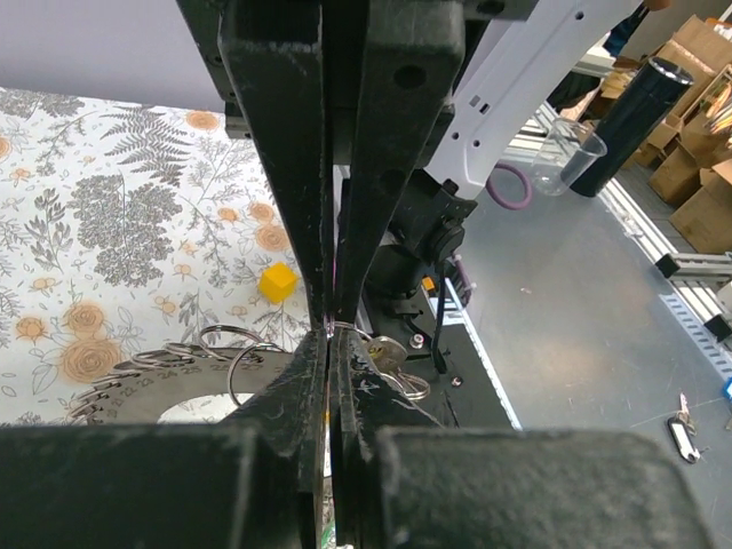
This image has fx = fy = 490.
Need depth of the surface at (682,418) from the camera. around 549 mm
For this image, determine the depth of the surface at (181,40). around 594 mm
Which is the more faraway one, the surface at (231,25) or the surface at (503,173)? the surface at (503,173)
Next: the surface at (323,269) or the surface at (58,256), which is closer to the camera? the surface at (323,269)
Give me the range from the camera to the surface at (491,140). around 395 mm
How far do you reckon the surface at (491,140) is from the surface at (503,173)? around 406 mm
